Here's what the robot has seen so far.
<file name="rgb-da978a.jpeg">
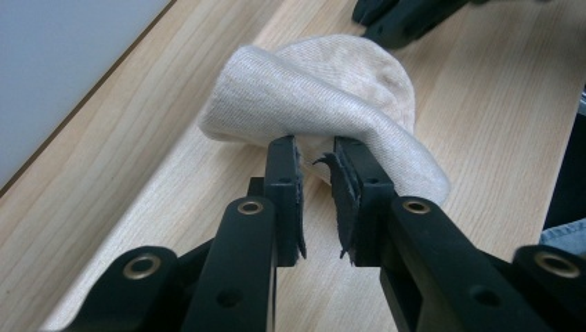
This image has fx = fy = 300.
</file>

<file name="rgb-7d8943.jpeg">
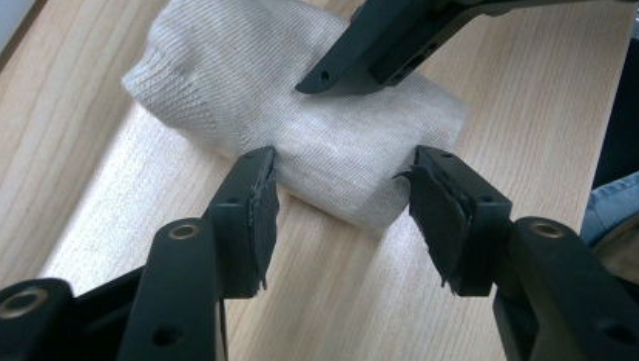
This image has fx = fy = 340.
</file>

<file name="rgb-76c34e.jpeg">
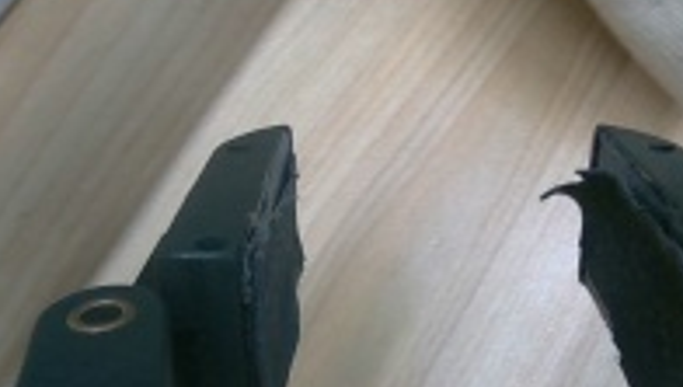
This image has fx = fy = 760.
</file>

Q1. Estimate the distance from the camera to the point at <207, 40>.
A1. approximately 16.0 centimetres

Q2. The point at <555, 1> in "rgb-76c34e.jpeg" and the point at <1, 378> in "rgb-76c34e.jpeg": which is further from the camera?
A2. the point at <555, 1> in "rgb-76c34e.jpeg"

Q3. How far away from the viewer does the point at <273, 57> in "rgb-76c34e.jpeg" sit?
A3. approximately 16.1 centimetres

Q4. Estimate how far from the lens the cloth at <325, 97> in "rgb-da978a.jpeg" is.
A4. approximately 8.6 centimetres

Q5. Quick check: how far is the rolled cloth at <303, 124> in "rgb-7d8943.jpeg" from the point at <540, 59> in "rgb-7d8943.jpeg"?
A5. approximately 11.3 centimetres

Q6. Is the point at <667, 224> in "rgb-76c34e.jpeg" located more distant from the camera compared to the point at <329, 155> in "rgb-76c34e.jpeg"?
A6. no

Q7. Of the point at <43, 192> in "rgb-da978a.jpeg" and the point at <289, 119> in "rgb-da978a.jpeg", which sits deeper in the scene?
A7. the point at <43, 192> in "rgb-da978a.jpeg"

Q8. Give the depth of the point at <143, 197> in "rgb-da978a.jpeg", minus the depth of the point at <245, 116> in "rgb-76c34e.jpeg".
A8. -2.9 centimetres

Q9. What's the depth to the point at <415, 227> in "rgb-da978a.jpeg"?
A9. approximately 6.5 centimetres

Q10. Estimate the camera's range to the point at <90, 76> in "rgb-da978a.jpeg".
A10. approximately 12.6 centimetres

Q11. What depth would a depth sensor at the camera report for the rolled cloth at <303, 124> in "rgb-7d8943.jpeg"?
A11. approximately 9.7 centimetres

